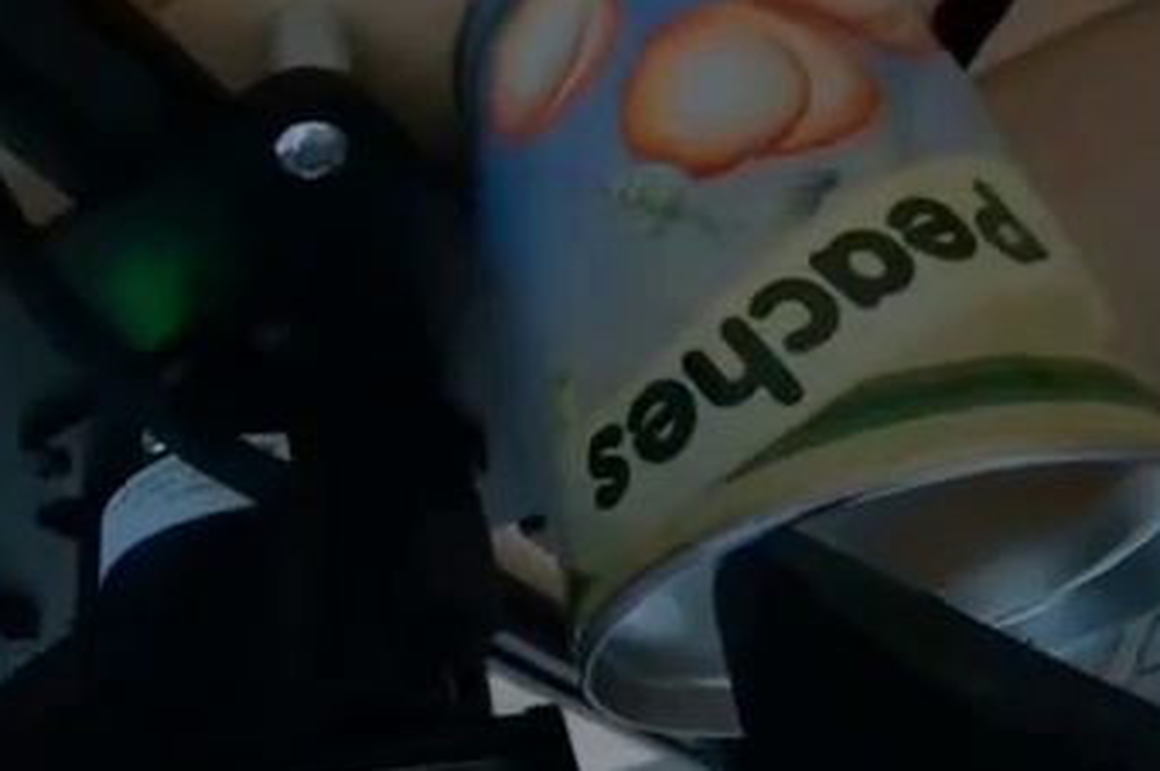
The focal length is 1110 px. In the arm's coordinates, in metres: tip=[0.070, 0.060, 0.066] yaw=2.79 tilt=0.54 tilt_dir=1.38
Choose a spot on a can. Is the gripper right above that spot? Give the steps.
Can: at (810, 329)
Going straight down, the gripper lands at: (462, 144)
Offset right in the picture ≈ 0.027 m
Offset up in the picture ≈ 0.019 m (as if seen from straight overhead; perspective puts the point's pixel below the landing spot)
Picture right, in the arm's axes = (cos(yaw), sin(yaw)) = (cos(2.79), sin(2.79)) = (-0.939, 0.344)
Picture up, in the arm's axes = (-sin(yaw), cos(yaw)) = (-0.344, -0.939)
Move = offset right · picture right + offset up · picture up = 0.027 · (-0.939, 0.344) + 0.019 · (-0.344, -0.939) = (-0.032, -0.009) m
Target = tip + move = (0.070, 0.060) + (-0.032, -0.009) = (0.038, 0.051) m
Length of the move = √((-0.032)² + (-0.009)²) = 0.033 m
Lined up (within 0.02 m)? 0.033 ≥ 0.02, so no
